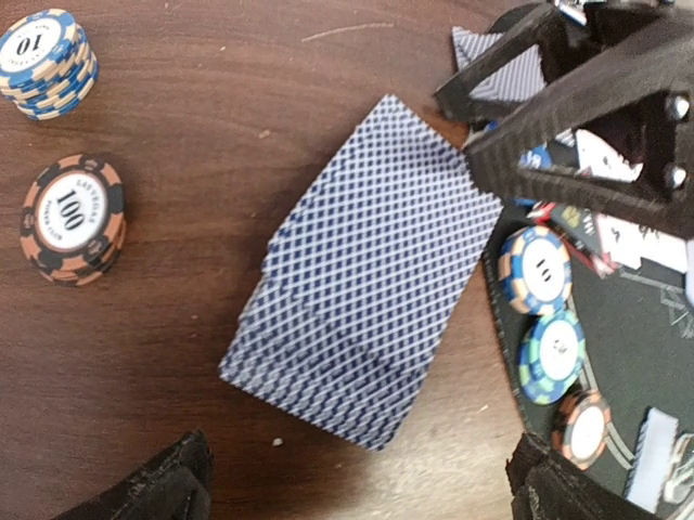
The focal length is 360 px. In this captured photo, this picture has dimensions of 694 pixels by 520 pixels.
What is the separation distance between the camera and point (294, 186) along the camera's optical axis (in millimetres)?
133

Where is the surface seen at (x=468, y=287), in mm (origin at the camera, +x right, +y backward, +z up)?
(48, -150, -7)

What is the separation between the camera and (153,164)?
117 millimetres

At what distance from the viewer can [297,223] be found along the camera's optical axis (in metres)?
0.114

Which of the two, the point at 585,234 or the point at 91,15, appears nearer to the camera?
the point at 91,15

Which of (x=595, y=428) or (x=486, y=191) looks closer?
(x=486, y=191)

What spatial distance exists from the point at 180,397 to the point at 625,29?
201 mm

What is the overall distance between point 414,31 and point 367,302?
15.4 centimetres

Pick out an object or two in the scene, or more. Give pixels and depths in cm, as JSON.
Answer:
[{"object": "bare table", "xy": [218, 130], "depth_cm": 12.7}]

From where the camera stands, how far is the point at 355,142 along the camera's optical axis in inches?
5.06

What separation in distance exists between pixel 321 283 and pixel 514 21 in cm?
24.1

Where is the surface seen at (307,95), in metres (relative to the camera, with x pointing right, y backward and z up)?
(-0.021, -0.142, 0.074)

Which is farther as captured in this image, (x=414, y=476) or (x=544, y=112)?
(x=414, y=476)

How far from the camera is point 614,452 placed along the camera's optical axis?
16.5 cm

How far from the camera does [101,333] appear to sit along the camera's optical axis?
4.02 inches

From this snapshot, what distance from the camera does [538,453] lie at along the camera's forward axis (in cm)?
7.8

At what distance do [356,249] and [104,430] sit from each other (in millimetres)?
109

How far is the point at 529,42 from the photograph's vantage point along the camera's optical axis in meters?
0.133
